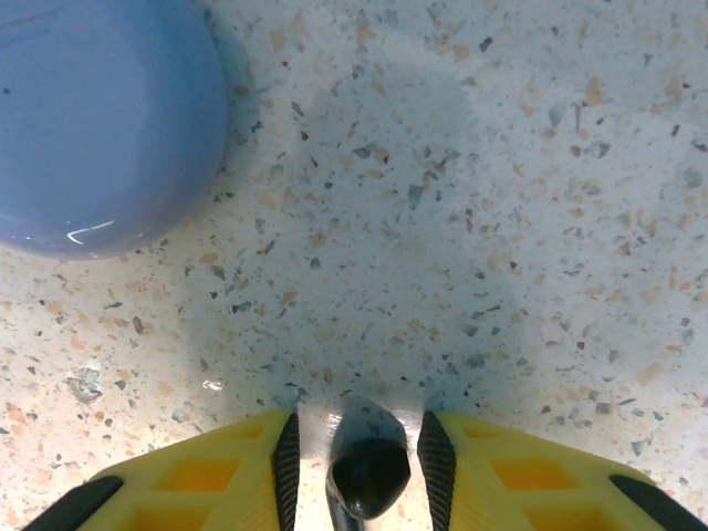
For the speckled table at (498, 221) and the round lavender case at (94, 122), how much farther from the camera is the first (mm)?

21

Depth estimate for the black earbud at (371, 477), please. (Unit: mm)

86

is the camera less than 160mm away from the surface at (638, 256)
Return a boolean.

True

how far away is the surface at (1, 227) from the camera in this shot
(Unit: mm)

65

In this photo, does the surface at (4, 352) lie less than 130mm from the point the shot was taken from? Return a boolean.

True

